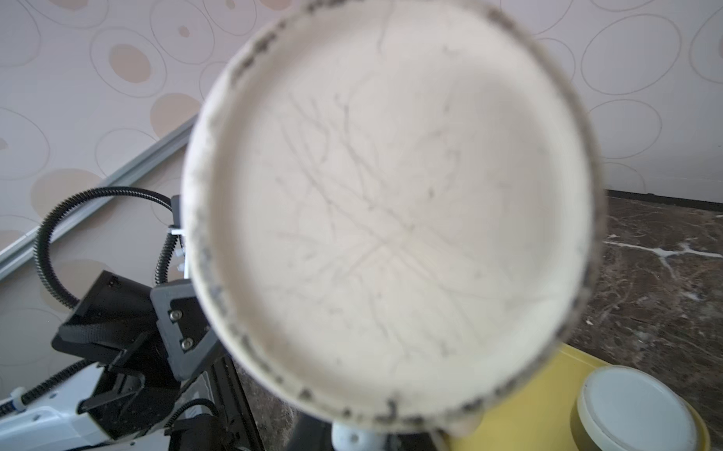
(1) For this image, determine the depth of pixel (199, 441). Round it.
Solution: 36 centimetres
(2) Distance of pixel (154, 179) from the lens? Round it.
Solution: 53 centimetres
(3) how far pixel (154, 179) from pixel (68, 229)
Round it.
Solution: 15 centimetres
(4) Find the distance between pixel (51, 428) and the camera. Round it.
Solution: 24 centimetres
